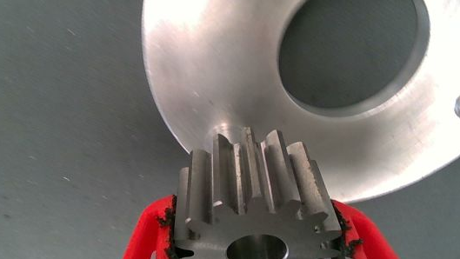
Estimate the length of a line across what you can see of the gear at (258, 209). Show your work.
Physical span ≈ 3.7 cm
Edge pixels: (175, 230), (326, 193)
Span in the image = √((326 − 175)² + (230 − 193)²) = 155 px
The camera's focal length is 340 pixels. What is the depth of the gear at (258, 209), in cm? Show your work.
Distance from the camera = focal length × physical span ÷ span in the image = 340 × 3.7 ÷ 155 = 8.1 cm
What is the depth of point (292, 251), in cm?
8.4
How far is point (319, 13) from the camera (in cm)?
11.1
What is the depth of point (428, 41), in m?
0.116
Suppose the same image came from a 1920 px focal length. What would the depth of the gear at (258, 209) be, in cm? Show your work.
Distance from the camera = focal length × physical span ÷ span in the image = 1920 × 3.7 ÷ 155 = 45.8 cm
